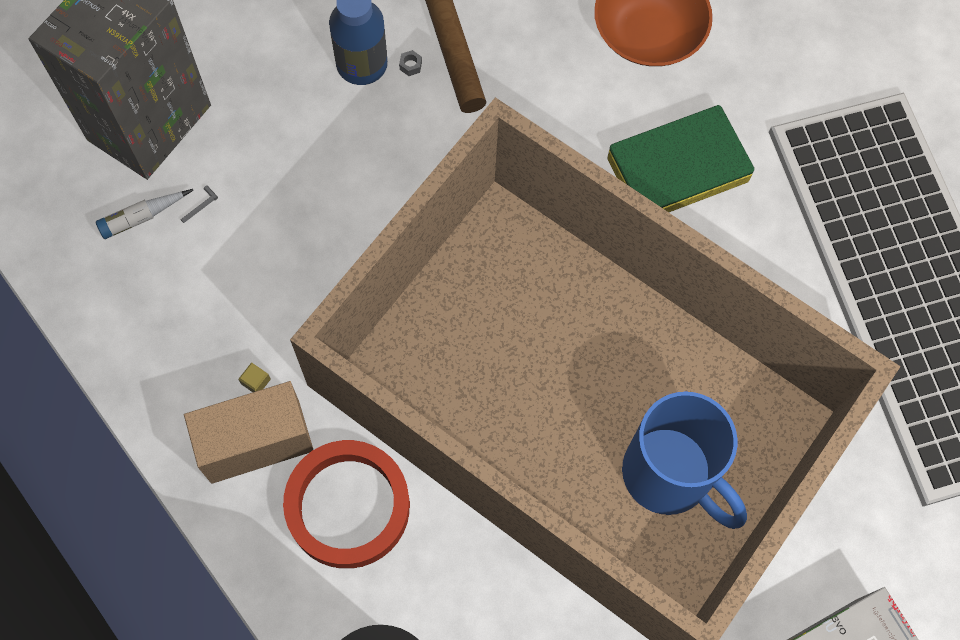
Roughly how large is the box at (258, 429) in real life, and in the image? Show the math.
Actual size ≈ 8.8 cm
Edges: (193, 450), (303, 416)
Apparent size = √((303 - 193)² + (450 - 416)²) = 115 px
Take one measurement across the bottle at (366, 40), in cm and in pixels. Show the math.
Actual size ≈ 4.6 cm
Edges: (332, 44), (385, 39)
Apparent size = √((385 - 332)² + (44 - 39)²) = 53 px
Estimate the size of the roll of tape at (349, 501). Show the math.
Actual size ≈ 10.0 cm
Edges: (302, 549), (392, 459)
Apparent size = √((392 - 302)² + (549 - 459)²) = 127 px
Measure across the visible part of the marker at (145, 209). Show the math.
Actual size ≈ 8.6 cm
Edges: (99, 230), (192, 189)
Apparent size = √((192 - 99)² + (230 - 189)²) = 102 px
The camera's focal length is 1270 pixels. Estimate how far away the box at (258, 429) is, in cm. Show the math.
Depth = focal length × actual size / apparent size = 1270 × 8.8 / 115 = 97.2 cm
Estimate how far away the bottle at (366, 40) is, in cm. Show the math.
Depth = focal length × actual size / apparent size = 1270 × 4.6 / 53 = 110.2 cm
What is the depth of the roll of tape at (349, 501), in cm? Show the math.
Depth = focal length × actual size / apparent size = 1270 × 10.0 / 127 = 100.0 cm
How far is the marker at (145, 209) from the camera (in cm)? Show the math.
Depth = focal length × actual size / apparent size = 1270 × 8.6 / 102 = 107.1 cm
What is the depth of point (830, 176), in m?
1.127
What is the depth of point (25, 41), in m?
1.179
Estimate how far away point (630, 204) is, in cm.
100.1
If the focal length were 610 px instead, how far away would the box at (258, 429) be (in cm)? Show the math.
Depth = focal length × actual size / apparent size = 610 × 8.8 / 115 = 46.7 cm
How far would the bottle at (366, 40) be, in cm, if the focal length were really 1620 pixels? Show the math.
Depth = focal length × actual size / apparent size = 1620 × 4.6 / 53 = 140.6 cm
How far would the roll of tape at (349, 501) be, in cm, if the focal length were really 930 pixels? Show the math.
Depth = focal length × actual size / apparent size = 930 × 10.0 / 127 = 73.2 cm
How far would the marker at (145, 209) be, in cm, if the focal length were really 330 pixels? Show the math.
Depth = focal length × actual size / apparent size = 330 × 8.6 / 102 = 27.8 cm
